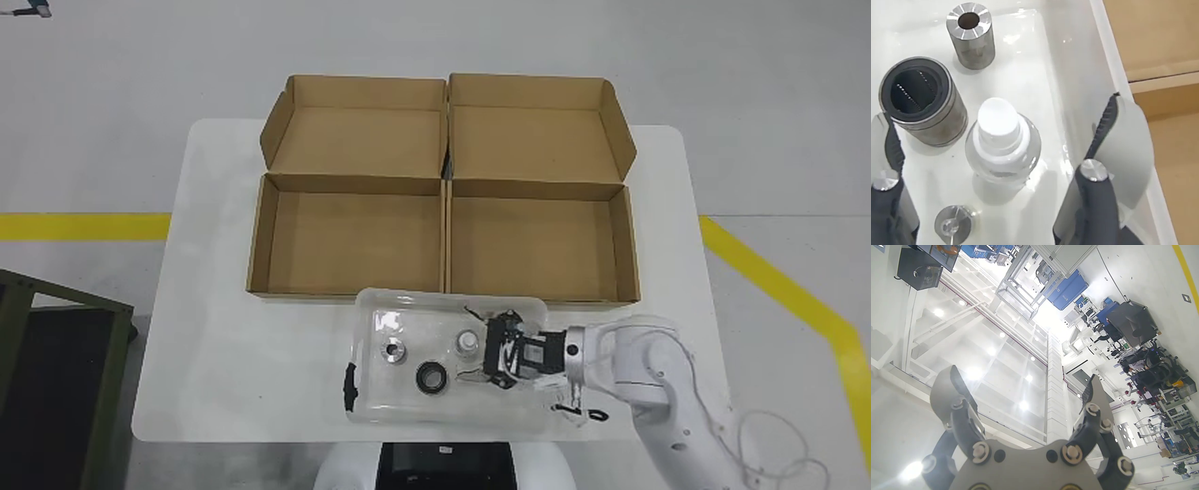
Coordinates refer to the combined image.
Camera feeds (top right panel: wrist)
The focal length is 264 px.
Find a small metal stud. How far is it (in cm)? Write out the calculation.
Pixel: (953, 225)
Opposite edges: (934, 223), (971, 227)
Span in the image = √((971 − 934)² + (227 − 223)²) = 37 px
Physical span ≈ 2.4 cm
Depth = focal length × physical span / span in the image = 264 × 2.4 / 37 = 17.1 cm
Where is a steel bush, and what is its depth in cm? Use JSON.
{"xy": [971, 34], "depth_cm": 21.2}
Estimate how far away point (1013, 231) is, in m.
0.208
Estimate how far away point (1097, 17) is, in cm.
15.5
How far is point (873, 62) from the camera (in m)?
0.266
